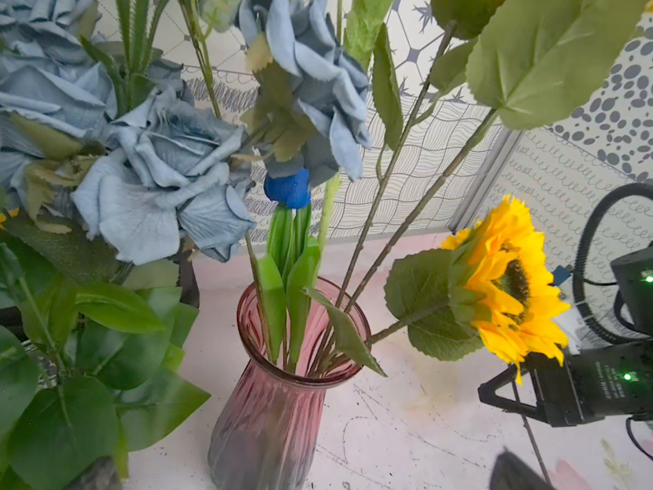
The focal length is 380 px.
> If a grayscale depth render shows close things white and distant things black, which would be whiter, the pink vase or the sunflower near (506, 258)?
Options: the pink vase | the sunflower
the sunflower
> In pixel coordinates, is x of the sunflower minus x of the pink vase negative or positive?
Options: positive | negative
positive
> In a frame centered on the sunflower with image x pointing right, is the x coordinate of the pink vase positive or negative?
Options: negative | positive
negative
> Sweeping your gaze down the frame from its upper edge, which would you notice first, the pink vase or the sunflower?
Options: the pink vase | the sunflower
the sunflower
